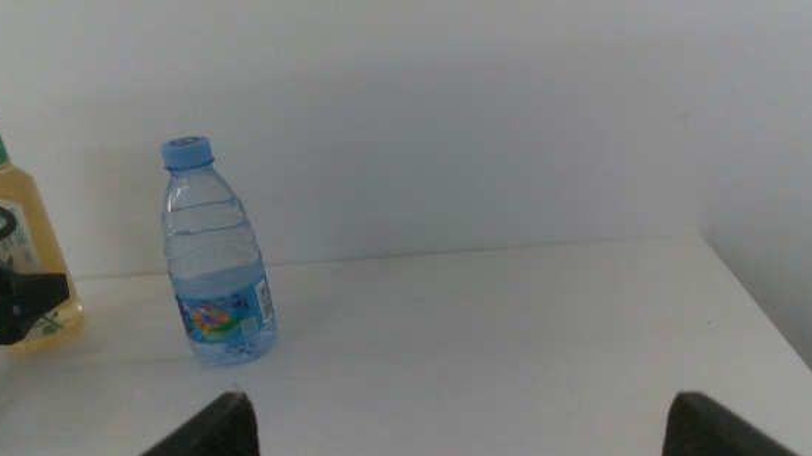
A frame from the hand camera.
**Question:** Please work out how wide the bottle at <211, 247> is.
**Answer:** 2.5 inches

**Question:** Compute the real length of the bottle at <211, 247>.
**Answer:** 6.6 inches

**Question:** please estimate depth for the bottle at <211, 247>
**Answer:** 18.6 inches

